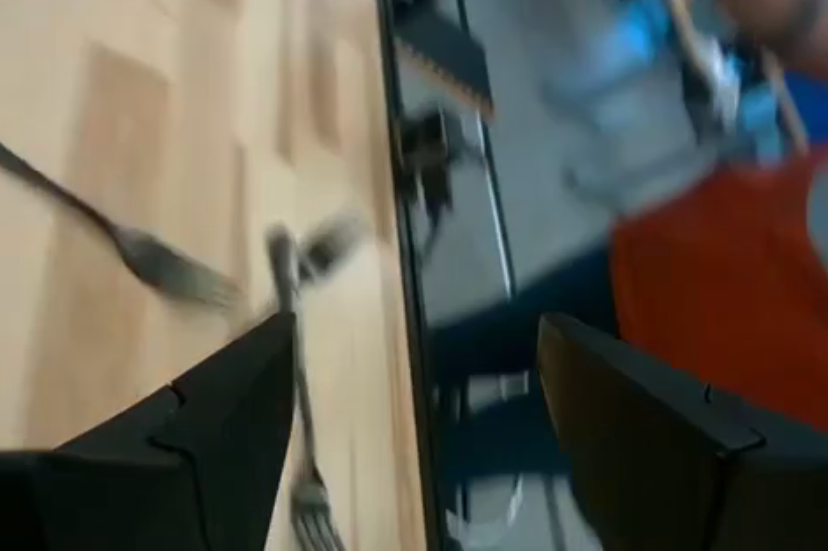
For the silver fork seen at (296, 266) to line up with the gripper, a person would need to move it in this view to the right.
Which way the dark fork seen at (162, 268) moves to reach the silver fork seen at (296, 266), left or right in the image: right.
